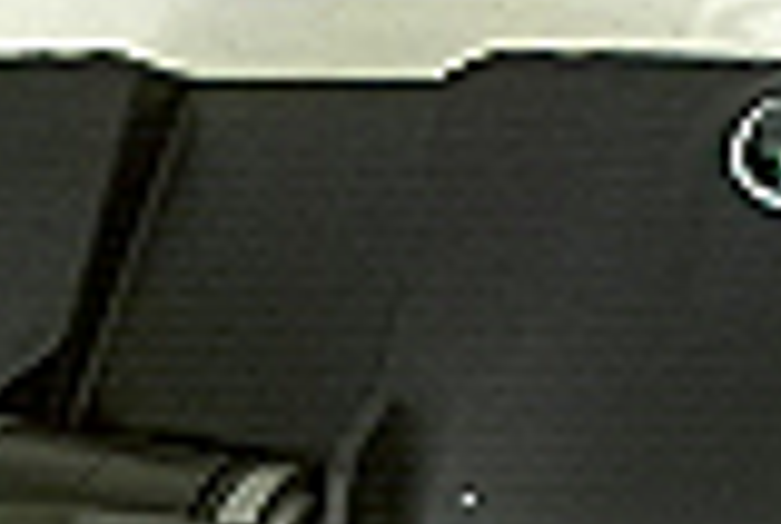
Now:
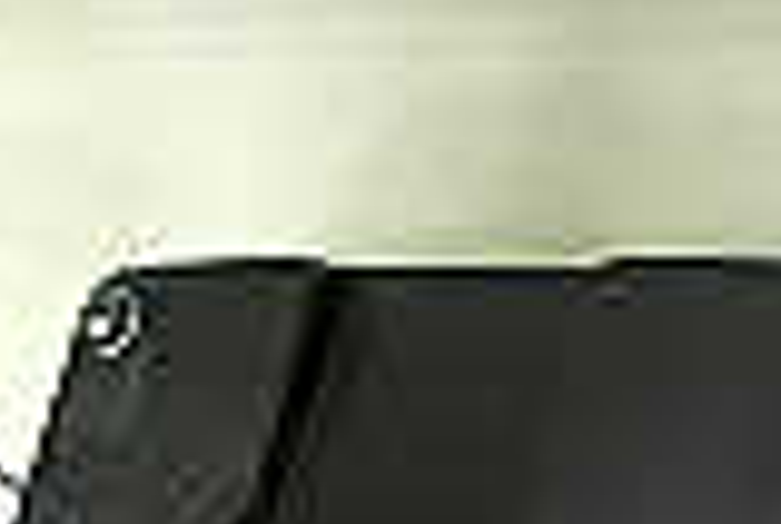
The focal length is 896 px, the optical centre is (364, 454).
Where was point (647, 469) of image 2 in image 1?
[522, 280]
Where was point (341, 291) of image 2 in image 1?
[169, 99]
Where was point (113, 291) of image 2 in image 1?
out of view
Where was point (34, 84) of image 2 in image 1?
out of view
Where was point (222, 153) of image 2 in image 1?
out of view
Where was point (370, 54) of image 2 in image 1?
out of view
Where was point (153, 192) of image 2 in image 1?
out of view
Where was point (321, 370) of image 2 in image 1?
[145, 190]
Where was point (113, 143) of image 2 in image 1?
out of view
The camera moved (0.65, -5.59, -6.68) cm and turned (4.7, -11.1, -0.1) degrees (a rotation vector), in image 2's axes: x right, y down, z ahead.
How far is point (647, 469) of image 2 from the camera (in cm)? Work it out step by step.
In image 1: (522, 280)
Lens distortion: small
Corrected for the turn = (522, 280) rotated by (-4.7, 11.1, 0.1) degrees = (707, 348)
Disparity in y = 348 - 469 = -121 px
Pixels from centre = 348 - 454 = -106 px
Depth = (focal length · move down - pixels from centre · move ahead) / disparity = (896 · (-5.59) - (-106) · (-6.68)) / (-121) = (-5008.64 - 708.08) / (-121) = -5716.72 / (-121) = 47.2 cm
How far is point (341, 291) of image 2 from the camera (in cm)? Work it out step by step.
In image 1: (169, 99)
Lens distortion: small
Corrected for the turn = (169, 99) rotated by (-4.7, 11.1, 0.1) degrees = (349, 188)
Disparity in y = 188 - 291 = -103 px
Pixels from centre = 188 - 454 = -266 px
Depth = (focal length · move down - pixels from centre · move ahead) / disparity = (896 · (-5.59) - (-266) · (-6.68)) / (-103) = (-5008.64 - 1776.88) / (-103) = -6785.52 / (-103) = 65.9 cm
